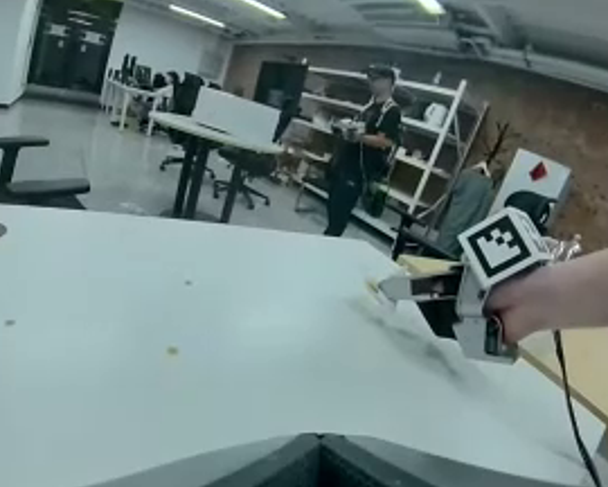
<question>For this image, determine the depth of the surface at (84, 113).</question>
<answer>5.69 metres</answer>
<question>Which sits further from the lens, the surface at (104, 176) or the surface at (48, 34)?</question>
<answer>The surface at (48, 34)</answer>
<question>Along the viewing direction, how far away is the surface at (435, 377)?</question>
<answer>0.36 metres</answer>
<question>How far from the camera would you say the surface at (59, 192) is?</question>
<answer>0.86 metres</answer>
<question>In this picture, how far from the camera is the surface at (566, 420)?</question>
<answer>0.35 metres</answer>
<question>How far do you reckon the surface at (84, 113) is from the surface at (104, 176)?</question>
<answer>3.86 metres</answer>
<question>distance camera the surface at (273, 120)</question>
<answer>2.13 metres</answer>
